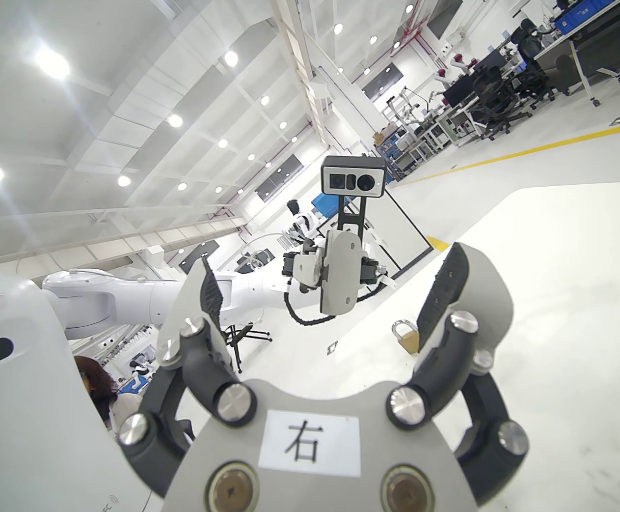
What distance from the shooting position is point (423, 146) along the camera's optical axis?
588.3 centimetres

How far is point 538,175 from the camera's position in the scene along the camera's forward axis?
1955mm

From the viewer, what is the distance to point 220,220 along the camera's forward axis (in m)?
6.45

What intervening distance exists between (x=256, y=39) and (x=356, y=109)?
242.5 centimetres

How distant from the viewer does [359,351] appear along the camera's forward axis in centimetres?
52.5

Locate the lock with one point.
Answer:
(405, 335)

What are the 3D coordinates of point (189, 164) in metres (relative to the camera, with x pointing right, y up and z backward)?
(-2.473, 1.872, -4.736)

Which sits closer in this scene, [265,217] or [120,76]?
[120,76]

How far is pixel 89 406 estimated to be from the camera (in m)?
0.33

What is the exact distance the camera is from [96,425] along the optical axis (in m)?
0.32

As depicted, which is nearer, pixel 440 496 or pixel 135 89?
pixel 440 496

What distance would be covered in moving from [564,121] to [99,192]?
6.50 m

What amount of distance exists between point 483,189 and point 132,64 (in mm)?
4321

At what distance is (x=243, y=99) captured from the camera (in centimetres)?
425.0

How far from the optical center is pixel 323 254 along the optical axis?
0.737 feet

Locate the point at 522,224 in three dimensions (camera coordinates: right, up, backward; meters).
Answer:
(0.402, 0.058, -0.420)

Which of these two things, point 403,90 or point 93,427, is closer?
point 93,427

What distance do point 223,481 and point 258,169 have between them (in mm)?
6734
